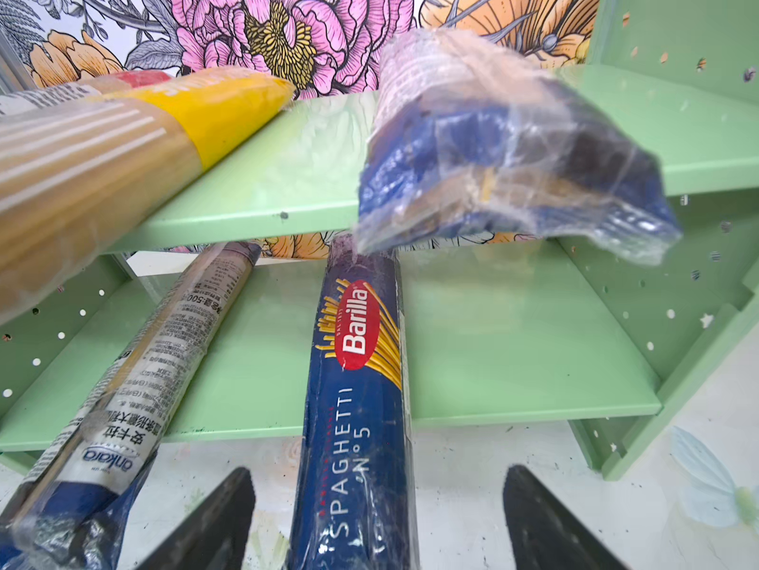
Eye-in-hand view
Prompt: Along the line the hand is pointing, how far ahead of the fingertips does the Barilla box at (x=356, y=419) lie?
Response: ~6.7 cm

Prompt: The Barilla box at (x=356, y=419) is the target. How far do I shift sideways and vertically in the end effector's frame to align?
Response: left: 1.1 cm, down: 4.4 cm

